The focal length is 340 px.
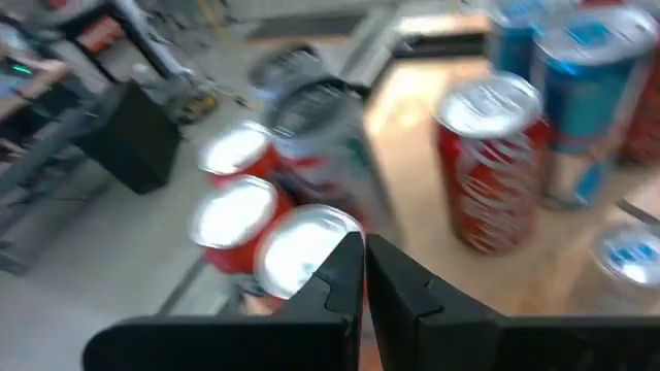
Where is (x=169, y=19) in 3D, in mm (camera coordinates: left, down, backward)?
(1716, -1781, -3476)

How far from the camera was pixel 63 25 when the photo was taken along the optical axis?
8.024 ft

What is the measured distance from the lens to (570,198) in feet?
0.806

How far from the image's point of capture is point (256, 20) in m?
3.672

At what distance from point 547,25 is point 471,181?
10.4 cm

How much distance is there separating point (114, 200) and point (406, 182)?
102.37 inches

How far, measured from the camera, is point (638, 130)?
23.2 centimetres

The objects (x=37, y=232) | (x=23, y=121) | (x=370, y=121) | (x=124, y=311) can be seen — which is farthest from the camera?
(x=37, y=232)

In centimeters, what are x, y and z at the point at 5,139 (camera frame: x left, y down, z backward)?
(220.3, -32.9, -222.8)

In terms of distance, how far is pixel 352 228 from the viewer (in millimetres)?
167

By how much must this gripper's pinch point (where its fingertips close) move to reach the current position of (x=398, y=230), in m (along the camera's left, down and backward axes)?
(-0.043, 0.015, -0.162)

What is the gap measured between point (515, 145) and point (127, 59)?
4.292m

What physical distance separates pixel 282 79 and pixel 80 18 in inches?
125.91

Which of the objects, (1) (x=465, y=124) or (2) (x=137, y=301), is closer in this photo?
(1) (x=465, y=124)

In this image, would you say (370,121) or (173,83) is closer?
(370,121)

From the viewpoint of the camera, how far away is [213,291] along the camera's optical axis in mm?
1577

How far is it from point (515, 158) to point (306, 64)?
0.467 ft

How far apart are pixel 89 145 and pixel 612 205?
2.387m

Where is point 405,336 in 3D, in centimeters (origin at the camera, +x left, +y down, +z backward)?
(-1.4, 2.9, -6.4)

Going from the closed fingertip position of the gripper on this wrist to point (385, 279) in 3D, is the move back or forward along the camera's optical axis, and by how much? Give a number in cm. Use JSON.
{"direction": "back", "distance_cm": 3.2}

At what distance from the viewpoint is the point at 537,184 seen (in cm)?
20.7

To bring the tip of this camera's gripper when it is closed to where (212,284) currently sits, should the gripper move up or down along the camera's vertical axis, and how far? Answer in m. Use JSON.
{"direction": "down", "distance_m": 0.447}

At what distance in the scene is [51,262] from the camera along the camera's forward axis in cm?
214.6

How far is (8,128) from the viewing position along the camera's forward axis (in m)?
2.194

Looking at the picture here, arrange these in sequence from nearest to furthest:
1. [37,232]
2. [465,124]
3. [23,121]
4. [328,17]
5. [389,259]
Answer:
[389,259]
[465,124]
[23,121]
[37,232]
[328,17]

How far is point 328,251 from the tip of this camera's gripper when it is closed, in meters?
0.057

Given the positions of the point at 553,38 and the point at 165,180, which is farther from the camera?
the point at 165,180
